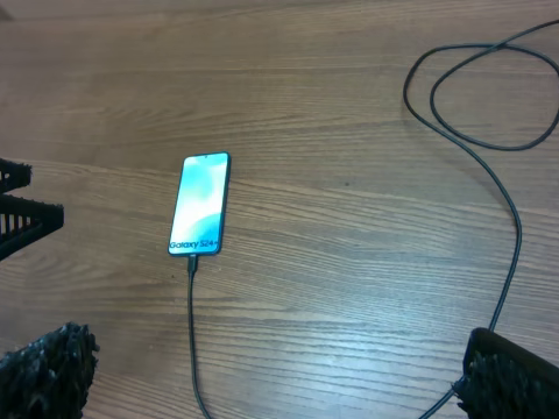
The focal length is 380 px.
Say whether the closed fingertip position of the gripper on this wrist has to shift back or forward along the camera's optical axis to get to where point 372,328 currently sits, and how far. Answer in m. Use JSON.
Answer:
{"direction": "forward", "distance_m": 0.322}

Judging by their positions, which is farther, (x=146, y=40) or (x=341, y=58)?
(x=146, y=40)

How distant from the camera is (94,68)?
29.76 inches

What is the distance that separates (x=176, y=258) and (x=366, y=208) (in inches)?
10.34

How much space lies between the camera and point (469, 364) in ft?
0.306

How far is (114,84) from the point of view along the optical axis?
2.348 feet

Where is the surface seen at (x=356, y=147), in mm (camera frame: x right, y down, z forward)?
(108, -86, 522)

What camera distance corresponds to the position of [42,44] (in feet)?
2.762

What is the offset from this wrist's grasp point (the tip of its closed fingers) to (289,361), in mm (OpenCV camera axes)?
(11, 136, 329)

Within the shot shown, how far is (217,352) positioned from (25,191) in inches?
18.33

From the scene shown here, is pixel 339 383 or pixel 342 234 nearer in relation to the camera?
pixel 339 383

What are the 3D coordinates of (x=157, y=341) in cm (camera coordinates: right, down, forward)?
(-15.2, 16.5, 47.3)

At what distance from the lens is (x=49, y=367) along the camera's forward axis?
0.077m

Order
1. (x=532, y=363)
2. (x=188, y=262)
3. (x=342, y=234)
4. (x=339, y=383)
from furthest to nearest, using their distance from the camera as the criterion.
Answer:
(x=188, y=262)
(x=342, y=234)
(x=339, y=383)
(x=532, y=363)

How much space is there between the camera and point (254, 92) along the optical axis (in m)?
0.617

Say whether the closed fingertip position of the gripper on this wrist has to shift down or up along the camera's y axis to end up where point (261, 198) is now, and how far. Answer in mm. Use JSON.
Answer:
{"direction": "up", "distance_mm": 50}

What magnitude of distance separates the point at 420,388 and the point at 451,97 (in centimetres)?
37.8

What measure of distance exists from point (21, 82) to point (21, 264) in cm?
44.5

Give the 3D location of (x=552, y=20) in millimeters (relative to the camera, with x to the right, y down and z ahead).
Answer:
(394, -273, 533)

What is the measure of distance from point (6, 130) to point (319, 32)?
63.2 centimetres

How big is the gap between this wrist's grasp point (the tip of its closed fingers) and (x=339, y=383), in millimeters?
347

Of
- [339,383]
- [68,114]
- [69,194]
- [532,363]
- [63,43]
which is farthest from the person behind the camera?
[63,43]

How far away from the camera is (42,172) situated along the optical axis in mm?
660

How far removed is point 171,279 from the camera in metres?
0.505

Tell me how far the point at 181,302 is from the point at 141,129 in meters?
0.318

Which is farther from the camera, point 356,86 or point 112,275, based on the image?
point 356,86

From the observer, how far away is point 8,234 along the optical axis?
0.245 metres
